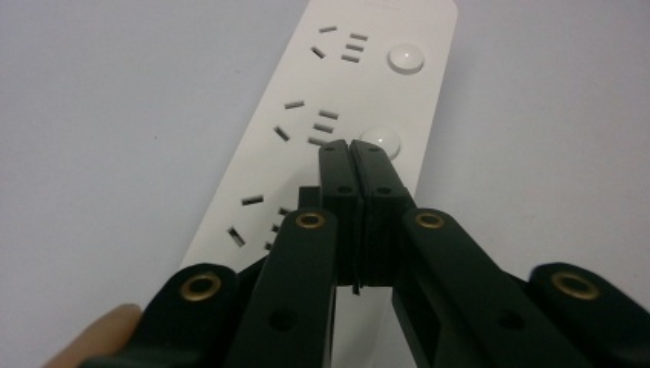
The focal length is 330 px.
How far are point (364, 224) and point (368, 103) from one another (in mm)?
65

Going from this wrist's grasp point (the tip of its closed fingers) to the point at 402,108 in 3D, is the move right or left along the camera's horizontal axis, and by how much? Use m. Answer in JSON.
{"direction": "right", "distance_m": 0.020}

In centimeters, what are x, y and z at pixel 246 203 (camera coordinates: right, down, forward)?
(-2.8, 0.7, 11.9)

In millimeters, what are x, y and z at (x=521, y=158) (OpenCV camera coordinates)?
(92, -11, 153)

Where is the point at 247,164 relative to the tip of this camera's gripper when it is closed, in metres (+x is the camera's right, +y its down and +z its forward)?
(-0.039, -0.013, 0.011)

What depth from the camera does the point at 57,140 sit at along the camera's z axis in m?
0.17

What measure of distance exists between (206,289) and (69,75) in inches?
7.40

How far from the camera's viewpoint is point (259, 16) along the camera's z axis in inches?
7.70

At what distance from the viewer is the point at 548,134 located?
15.7 cm

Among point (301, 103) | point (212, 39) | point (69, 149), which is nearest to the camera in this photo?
point (301, 103)

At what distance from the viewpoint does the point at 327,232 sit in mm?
71

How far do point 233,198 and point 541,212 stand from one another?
0.13 meters

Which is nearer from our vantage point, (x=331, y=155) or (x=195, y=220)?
(x=331, y=155)

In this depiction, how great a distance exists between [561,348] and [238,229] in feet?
0.30

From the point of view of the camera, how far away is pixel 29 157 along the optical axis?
0.16 meters

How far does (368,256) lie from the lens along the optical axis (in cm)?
8.3

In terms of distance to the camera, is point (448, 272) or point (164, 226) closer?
point (448, 272)

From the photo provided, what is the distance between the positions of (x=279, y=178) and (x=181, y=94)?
0.09 metres

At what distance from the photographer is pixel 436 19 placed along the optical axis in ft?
0.48

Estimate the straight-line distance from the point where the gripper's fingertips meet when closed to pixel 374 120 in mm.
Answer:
36

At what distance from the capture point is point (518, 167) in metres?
0.15

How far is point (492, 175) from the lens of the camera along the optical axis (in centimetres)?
15.0

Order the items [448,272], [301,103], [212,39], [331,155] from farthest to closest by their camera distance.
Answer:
[212,39] > [301,103] > [331,155] > [448,272]

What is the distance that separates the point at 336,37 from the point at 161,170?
0.333 ft

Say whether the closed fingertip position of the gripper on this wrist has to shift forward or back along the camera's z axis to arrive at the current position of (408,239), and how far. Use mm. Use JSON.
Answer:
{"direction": "back", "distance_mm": 41}

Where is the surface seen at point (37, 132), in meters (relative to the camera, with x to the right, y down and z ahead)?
(-0.147, -0.026, 0.169)

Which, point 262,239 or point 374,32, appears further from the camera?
point 374,32
